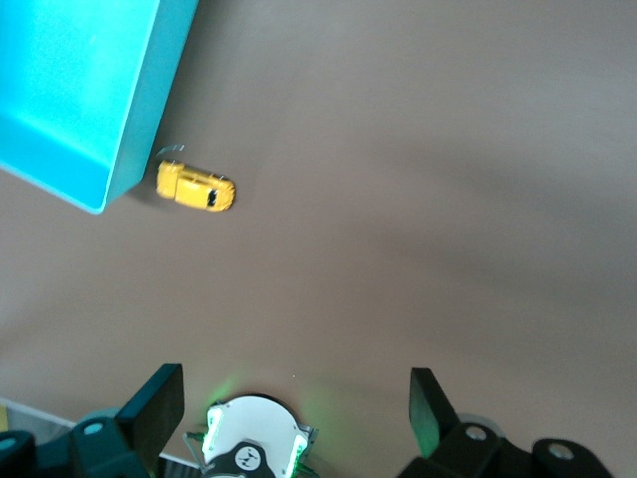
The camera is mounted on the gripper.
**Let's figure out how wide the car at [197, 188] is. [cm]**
Looks like 5.2 cm.

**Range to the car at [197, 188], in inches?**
I'd estimate 20.3 in.

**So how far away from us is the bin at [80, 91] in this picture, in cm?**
It's 51.4 cm away.

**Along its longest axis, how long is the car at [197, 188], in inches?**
Approximately 4.2 in.

